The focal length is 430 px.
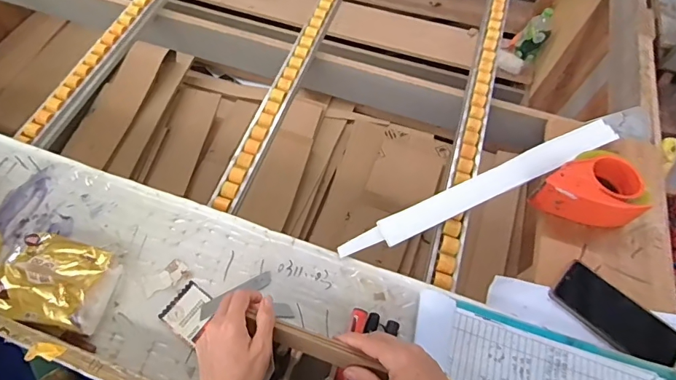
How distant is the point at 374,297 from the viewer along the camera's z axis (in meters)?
0.58

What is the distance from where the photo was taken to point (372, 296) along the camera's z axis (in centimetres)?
57.7

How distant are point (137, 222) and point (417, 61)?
141.7 cm

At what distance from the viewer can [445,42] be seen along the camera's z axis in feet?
6.24

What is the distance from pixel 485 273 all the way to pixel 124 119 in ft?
3.65

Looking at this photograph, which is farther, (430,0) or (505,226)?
(430,0)

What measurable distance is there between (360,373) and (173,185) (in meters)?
0.94

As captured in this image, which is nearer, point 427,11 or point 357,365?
point 357,365

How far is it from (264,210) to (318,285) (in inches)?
27.64

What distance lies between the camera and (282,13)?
5.352ft

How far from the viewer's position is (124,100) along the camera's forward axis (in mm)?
1264

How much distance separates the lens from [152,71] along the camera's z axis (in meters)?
1.30

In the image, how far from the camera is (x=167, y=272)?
1.851ft

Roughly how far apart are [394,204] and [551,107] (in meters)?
0.57

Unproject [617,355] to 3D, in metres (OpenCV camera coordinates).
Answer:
(0.340, 0.204, 0.581)

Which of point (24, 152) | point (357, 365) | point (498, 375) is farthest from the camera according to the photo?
point (24, 152)

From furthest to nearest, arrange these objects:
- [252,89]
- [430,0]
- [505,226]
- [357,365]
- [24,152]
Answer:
[430,0]
[252,89]
[505,226]
[24,152]
[357,365]

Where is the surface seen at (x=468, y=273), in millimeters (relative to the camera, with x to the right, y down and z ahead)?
(336, 220, 1193)

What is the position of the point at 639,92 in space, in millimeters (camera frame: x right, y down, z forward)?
(585, -194, 919)

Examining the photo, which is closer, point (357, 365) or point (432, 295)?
point (357, 365)

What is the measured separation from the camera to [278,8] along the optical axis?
166.6 cm

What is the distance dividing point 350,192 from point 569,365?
2.637ft

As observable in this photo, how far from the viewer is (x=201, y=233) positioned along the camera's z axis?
59.4 cm
